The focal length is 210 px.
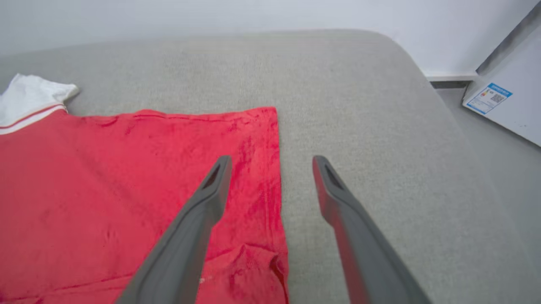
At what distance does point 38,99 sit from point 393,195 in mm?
474

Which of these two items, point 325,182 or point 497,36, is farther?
point 497,36

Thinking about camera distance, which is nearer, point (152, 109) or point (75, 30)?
point (152, 109)

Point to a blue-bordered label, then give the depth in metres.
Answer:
(488, 98), 0.665 metres

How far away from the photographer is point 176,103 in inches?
10.84

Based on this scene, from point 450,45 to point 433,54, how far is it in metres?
0.05

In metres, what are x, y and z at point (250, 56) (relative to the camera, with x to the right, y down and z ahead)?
(-0.030, -0.150, 0.334)

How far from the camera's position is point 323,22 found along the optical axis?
1.823 ft

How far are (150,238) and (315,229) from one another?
158 millimetres

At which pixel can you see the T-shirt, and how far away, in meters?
(106, 190), 0.214 meters

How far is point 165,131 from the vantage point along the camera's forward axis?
0.25 m

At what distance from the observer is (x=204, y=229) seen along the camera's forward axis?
2.89 inches

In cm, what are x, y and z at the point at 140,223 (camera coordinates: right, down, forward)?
(-12.6, 7.3, 19.9)

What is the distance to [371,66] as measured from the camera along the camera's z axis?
0.33 metres

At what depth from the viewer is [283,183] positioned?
0.22 metres

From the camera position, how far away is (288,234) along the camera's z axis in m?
0.20

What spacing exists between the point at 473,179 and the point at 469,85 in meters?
0.76

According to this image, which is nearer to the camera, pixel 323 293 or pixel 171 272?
pixel 171 272

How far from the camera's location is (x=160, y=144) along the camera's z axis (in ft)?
0.79
